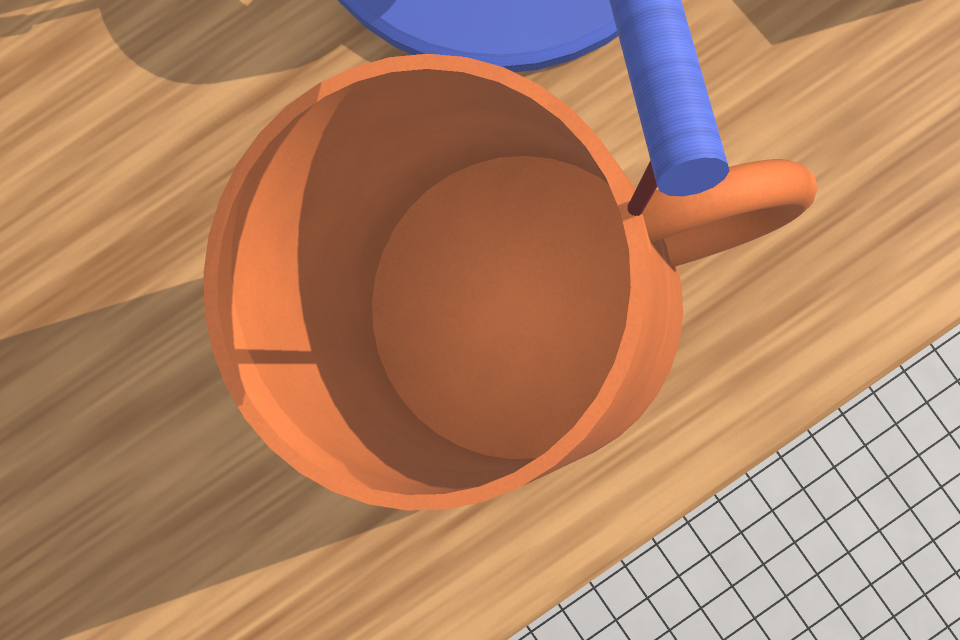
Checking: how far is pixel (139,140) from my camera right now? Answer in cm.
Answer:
43.6
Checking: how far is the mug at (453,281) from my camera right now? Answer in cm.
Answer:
37.5
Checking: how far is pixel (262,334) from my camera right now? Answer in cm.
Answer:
29.4
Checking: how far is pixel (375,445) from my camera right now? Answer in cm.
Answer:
31.5
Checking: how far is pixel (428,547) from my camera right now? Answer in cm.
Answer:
42.2
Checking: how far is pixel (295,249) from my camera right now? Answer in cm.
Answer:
31.4
